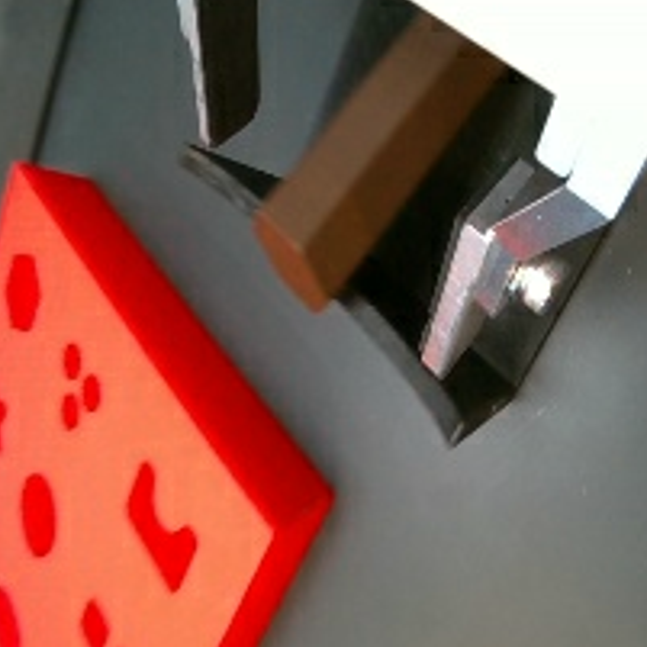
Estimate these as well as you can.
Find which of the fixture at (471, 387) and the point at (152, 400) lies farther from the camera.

point at (152, 400)

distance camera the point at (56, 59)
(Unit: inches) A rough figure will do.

13

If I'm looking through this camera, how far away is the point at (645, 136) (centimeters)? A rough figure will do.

7

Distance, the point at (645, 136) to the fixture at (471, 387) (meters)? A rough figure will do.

0.09

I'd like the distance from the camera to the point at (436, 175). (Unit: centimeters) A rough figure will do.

20

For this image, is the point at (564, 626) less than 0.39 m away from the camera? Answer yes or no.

Yes.

